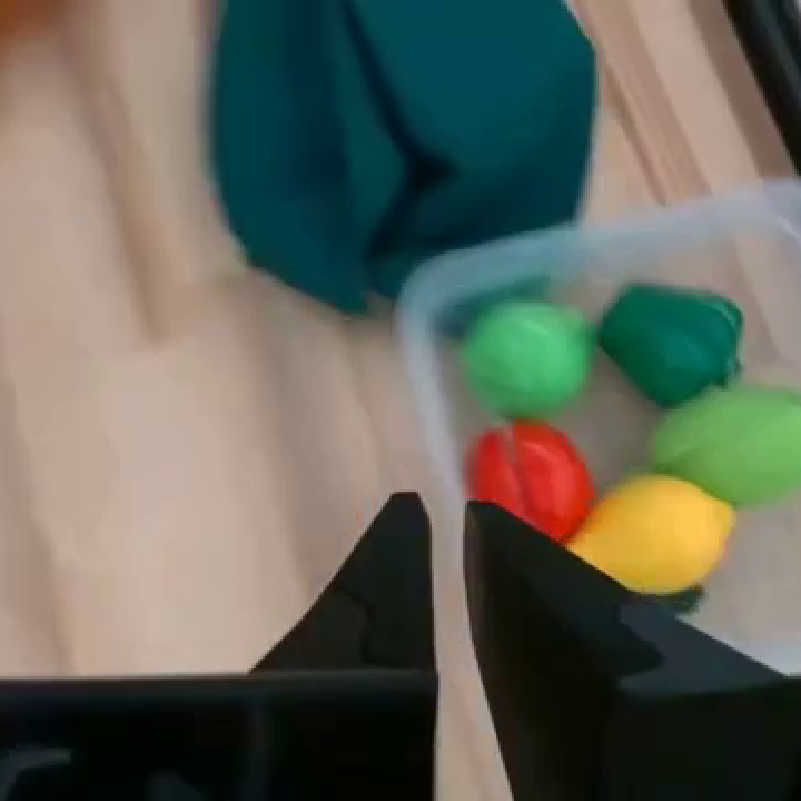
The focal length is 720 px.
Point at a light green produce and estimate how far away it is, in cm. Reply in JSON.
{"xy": [744, 441], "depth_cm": 26.9}
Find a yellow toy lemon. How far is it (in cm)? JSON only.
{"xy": [650, 537], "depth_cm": 26.0}
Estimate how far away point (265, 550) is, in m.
0.32
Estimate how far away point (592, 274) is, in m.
0.33
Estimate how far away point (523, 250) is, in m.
0.27
